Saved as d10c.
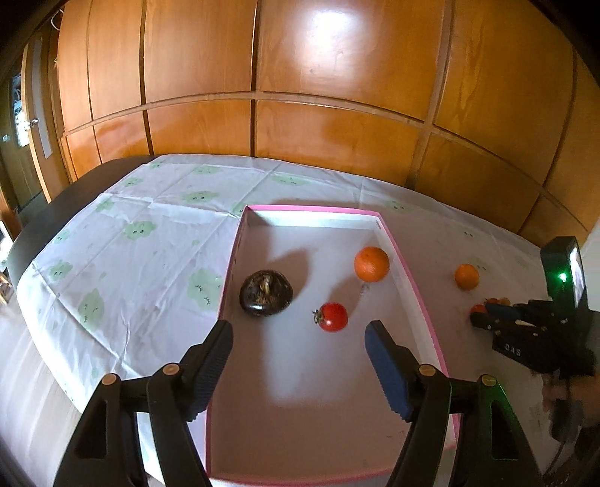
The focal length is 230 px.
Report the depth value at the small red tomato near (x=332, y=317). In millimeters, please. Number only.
191

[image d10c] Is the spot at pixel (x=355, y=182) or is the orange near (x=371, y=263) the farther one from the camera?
spot at pixel (x=355, y=182)

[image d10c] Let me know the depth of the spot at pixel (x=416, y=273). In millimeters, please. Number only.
274

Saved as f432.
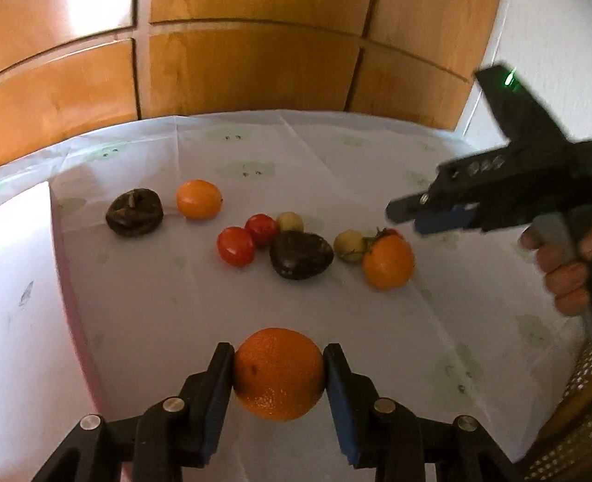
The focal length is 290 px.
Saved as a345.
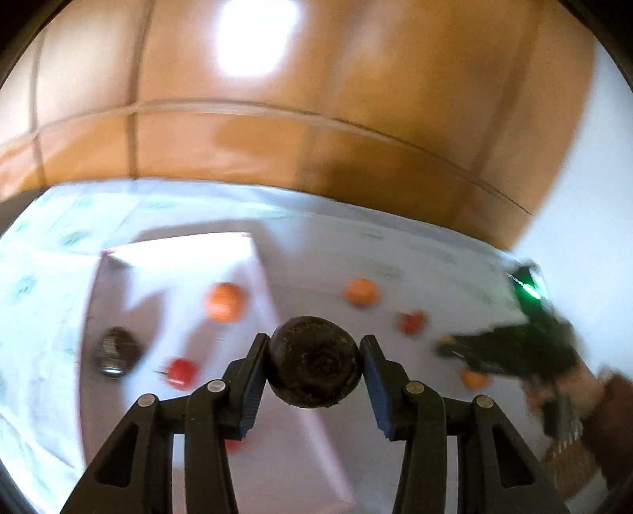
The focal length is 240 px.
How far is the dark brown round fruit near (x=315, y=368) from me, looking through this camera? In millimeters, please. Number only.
99

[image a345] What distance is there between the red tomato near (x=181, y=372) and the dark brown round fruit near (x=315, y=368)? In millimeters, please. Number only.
128

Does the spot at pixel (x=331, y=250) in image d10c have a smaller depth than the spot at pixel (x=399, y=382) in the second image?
No

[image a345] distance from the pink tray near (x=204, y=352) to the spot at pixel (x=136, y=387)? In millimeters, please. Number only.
77

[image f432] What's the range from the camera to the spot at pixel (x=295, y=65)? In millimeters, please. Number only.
424

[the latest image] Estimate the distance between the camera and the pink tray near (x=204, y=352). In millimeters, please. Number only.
201

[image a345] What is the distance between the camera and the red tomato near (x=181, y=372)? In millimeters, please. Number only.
161

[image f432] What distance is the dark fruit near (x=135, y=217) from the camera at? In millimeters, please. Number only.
194

